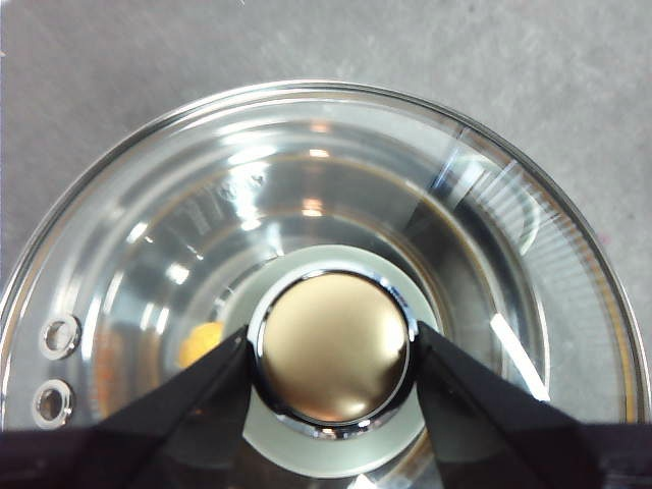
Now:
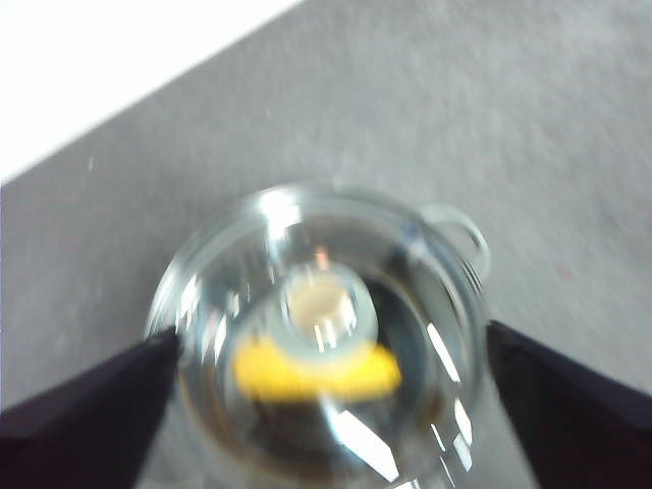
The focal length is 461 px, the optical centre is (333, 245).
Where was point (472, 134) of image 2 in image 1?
[502, 52]
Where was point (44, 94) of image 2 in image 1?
out of view
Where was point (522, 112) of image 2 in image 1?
[565, 29]
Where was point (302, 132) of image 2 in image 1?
[285, 29]
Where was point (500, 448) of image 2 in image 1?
hidden
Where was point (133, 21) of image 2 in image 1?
out of view
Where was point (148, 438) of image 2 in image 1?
on the gripper
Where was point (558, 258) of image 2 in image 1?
[592, 219]
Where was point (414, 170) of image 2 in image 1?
[426, 93]
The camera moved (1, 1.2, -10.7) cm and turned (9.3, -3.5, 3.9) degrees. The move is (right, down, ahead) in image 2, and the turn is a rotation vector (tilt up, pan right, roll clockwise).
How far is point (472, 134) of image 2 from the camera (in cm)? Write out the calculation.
Same point in image 1: (502, 52)
Lens distortion: small
Without the rotation = (502, 52) rotated by (-9.3, 3.5, -3.9) degrees = (514, 120)
Disparity in x = 514 - 472 = 42 px
Pixels from centre = 514 - 333 = 181 px
Depth = (focal length * move right - pixels from centre * move ahead) / disparity = (461 * 1 - 181 * (-10.7)) / 42 = (461 - (-1936.7)) / 42 = 2397.7 / 42 = 57.1 cm
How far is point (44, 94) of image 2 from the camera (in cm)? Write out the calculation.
Same point in image 1: out of view, so can't triangulate
Depth ~ 51.4 cm
